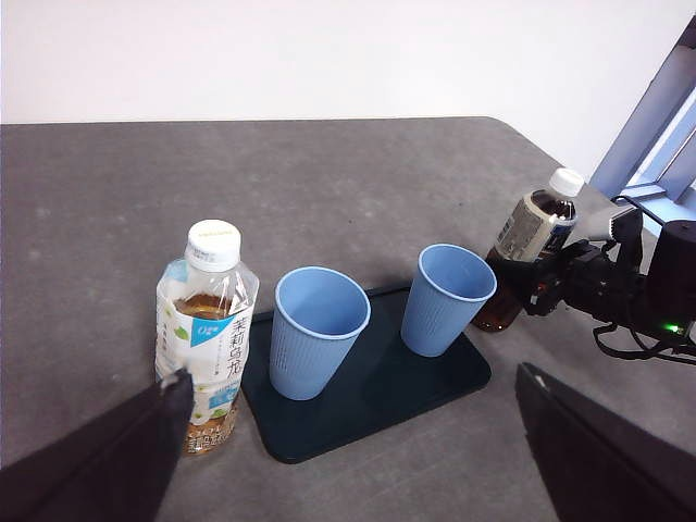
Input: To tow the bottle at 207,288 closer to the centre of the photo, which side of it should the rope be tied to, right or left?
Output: right
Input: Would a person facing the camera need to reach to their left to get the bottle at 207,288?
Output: no
